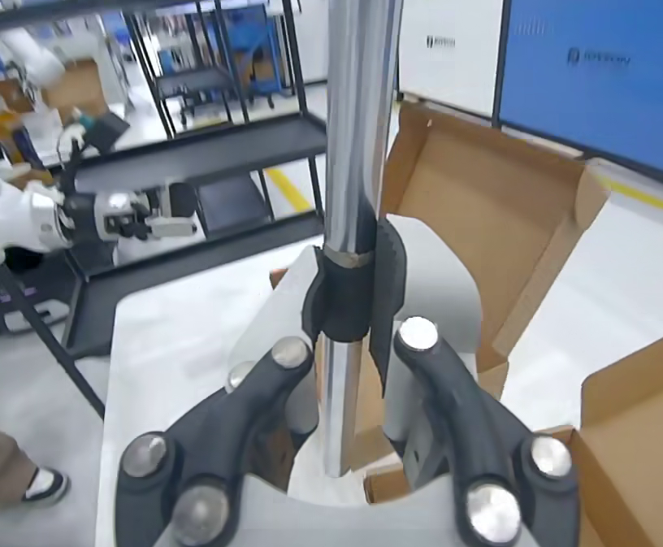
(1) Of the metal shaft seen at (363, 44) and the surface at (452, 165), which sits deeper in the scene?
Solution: the surface at (452, 165)
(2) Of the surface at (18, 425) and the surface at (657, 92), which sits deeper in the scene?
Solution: the surface at (657, 92)
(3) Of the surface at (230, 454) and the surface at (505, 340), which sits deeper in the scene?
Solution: the surface at (505, 340)
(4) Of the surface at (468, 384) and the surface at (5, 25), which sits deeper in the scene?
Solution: the surface at (5, 25)
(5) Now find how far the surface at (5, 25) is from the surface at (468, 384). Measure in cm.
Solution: 73.9 cm
